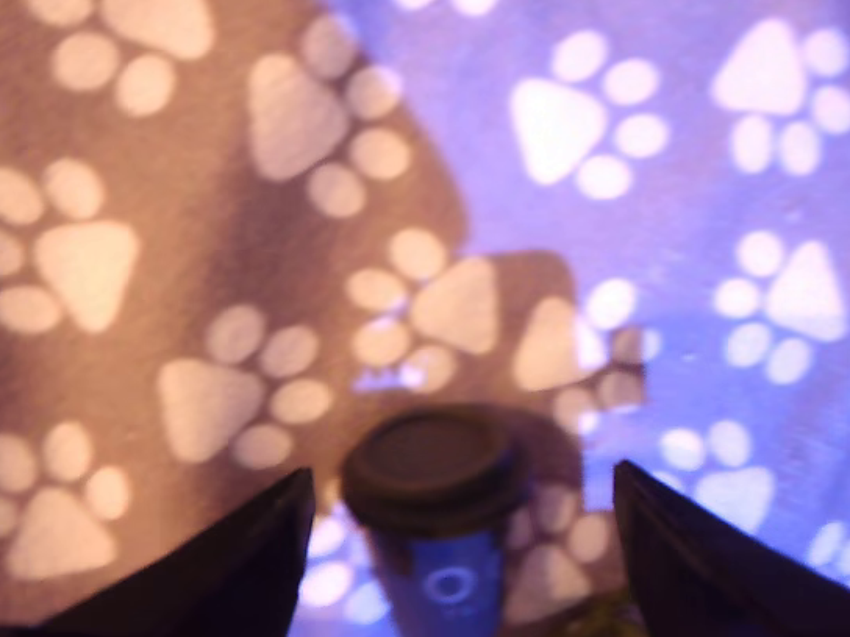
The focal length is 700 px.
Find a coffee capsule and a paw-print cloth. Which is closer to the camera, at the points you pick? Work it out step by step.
Coffee capsule: at (433, 537), depth ≈ 12.0 cm
Paw-print cloth: at (680, 185), depth ≈ 15.0 cm
Comparison: 12.0 < 15.0
Closer to the camera: coffee capsule
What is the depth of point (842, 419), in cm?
16.6
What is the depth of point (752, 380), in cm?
16.0
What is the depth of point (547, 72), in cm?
14.2
